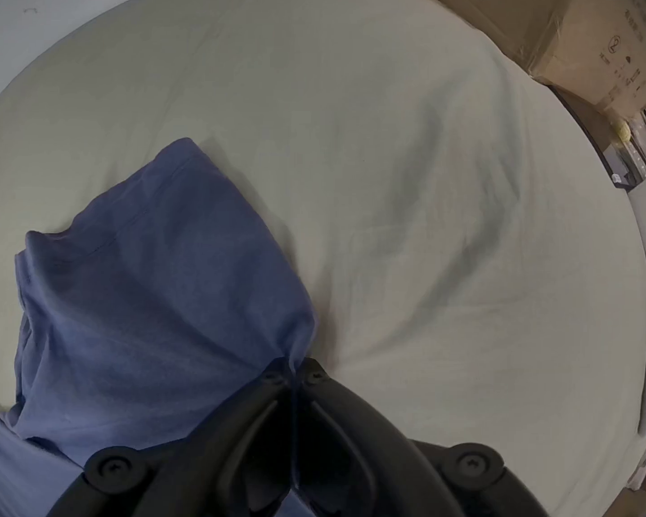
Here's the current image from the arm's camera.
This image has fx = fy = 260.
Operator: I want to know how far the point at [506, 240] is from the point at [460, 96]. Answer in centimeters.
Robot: 11.4 cm
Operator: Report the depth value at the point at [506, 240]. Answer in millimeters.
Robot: 118 mm
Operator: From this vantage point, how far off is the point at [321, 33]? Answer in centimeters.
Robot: 16.4 cm
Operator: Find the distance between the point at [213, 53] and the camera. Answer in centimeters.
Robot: 14.9 cm
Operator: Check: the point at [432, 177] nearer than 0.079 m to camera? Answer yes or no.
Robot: no
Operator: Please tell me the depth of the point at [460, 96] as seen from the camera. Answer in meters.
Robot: 0.151 m
